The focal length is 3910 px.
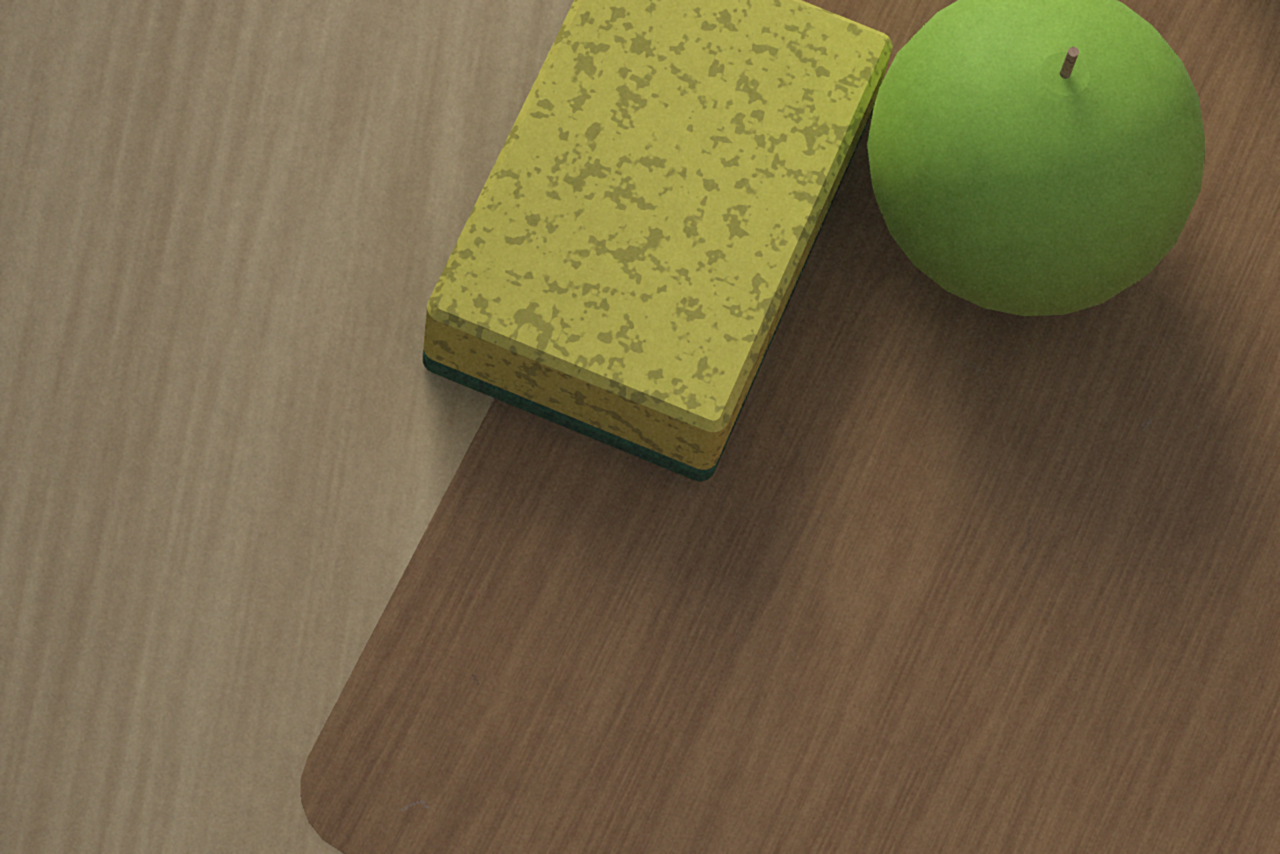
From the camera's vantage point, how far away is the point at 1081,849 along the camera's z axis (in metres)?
0.88

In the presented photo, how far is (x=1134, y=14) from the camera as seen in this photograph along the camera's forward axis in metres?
0.90

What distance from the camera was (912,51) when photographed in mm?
895

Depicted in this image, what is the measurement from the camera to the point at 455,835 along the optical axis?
86.5 cm

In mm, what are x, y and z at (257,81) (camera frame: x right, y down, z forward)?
(-92, -83, 937)

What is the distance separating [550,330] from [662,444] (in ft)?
0.12

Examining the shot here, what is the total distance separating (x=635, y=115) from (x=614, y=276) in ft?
0.14

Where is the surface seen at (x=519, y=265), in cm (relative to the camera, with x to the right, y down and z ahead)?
(-2.7, -3.7, 88.8)

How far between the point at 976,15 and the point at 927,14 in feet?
0.24

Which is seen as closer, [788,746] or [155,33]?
[788,746]

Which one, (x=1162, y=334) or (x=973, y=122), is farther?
(x=1162, y=334)

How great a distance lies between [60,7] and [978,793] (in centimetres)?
28.9

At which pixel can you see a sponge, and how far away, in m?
[655,217], 0.896 m

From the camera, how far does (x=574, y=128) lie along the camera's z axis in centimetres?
90.4

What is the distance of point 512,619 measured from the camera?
0.89 meters

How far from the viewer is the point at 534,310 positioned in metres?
0.88

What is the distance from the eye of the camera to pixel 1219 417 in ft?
3.03
